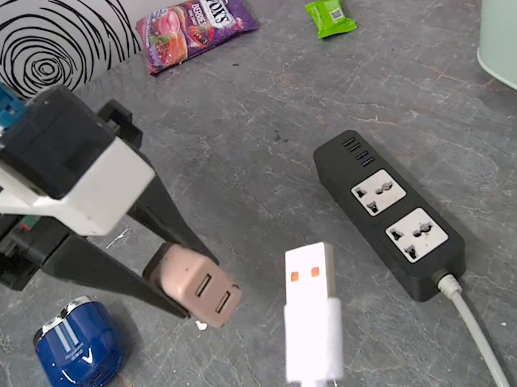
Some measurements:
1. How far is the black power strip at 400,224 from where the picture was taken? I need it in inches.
~12.8 inches
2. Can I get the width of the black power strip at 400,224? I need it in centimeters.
~5.4 centimeters
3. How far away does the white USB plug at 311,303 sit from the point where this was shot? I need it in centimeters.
~9.4 centimeters
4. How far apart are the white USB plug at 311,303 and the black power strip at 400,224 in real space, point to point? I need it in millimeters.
~241 millimeters
